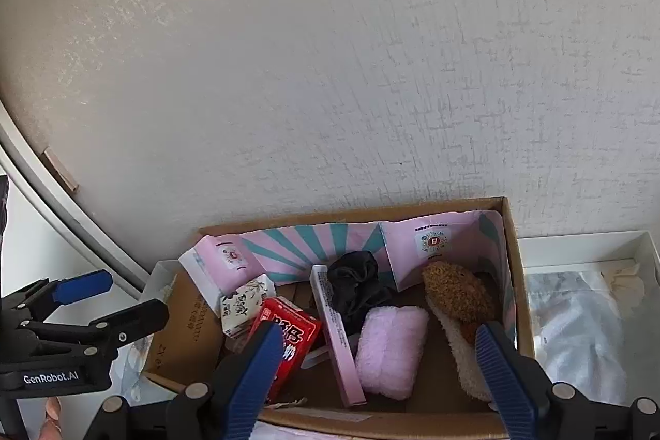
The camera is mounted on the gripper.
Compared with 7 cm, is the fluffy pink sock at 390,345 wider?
no
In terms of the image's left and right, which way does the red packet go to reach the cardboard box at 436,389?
right
